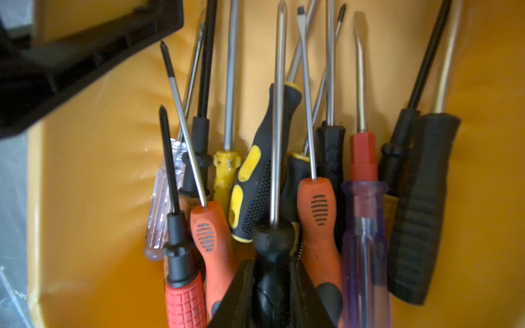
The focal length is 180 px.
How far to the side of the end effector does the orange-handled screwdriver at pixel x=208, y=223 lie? 2.9cm left
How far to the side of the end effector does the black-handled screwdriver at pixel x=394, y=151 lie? 6.3cm right
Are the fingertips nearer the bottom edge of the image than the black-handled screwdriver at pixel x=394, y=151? yes
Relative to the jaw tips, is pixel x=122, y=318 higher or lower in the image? lower
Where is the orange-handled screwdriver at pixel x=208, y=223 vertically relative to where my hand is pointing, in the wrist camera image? 2.2cm up
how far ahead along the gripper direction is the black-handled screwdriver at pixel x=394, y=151 2.1cm
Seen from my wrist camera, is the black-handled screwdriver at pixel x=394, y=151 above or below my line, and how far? 5.3cm up
